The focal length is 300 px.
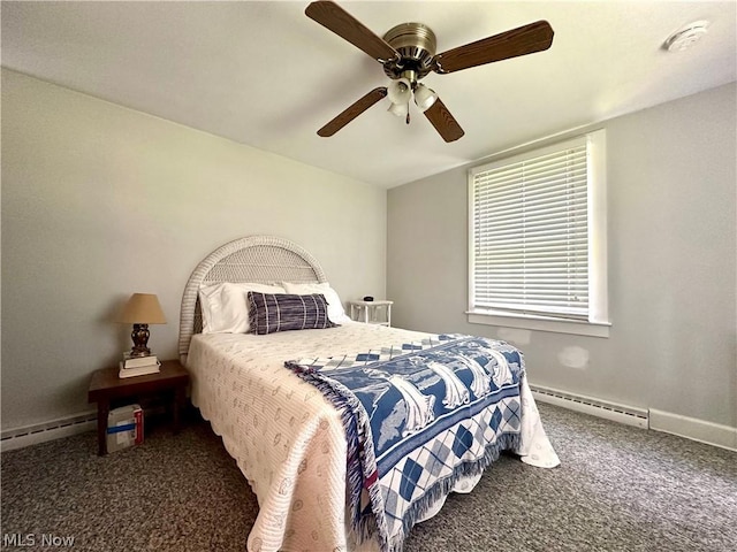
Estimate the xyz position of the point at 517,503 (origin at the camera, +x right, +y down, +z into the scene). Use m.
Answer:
(0.74, 1.13, 1.48)

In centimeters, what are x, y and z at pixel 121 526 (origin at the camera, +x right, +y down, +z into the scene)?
(-110, 111, 133)

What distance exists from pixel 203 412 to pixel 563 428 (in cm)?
267

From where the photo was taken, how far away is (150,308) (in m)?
2.15

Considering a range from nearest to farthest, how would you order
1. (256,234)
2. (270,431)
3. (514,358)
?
(270,431) < (514,358) < (256,234)

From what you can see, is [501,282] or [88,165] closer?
[88,165]

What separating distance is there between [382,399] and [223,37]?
209 centimetres

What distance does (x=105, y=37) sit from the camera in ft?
5.54

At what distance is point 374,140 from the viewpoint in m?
2.88

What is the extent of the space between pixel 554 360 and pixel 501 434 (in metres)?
1.40

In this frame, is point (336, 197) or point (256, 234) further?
point (336, 197)

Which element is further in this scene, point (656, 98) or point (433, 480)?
point (656, 98)

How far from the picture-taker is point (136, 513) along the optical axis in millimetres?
1400

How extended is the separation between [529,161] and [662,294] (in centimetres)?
157

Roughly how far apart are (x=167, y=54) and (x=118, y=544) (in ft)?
8.27

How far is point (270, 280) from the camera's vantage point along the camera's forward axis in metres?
3.15

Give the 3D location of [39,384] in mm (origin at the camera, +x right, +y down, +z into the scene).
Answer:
(-2274, 753, 2066)

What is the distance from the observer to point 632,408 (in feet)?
7.63

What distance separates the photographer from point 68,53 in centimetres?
182

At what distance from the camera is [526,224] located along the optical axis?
2.95 meters

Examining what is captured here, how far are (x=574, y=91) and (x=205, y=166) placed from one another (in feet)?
10.0

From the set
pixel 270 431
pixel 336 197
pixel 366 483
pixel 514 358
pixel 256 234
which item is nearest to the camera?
pixel 366 483

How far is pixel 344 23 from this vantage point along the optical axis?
1.22 meters
